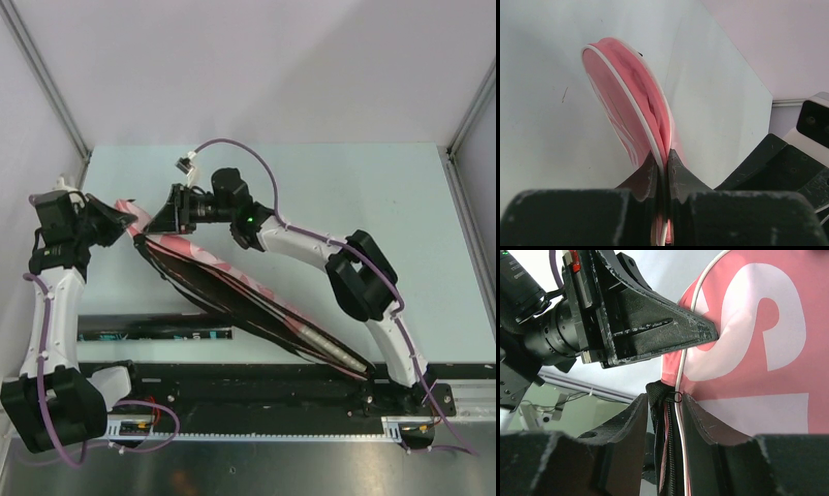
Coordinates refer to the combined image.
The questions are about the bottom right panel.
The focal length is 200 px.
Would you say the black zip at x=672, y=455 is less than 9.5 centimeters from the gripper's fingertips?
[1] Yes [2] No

1

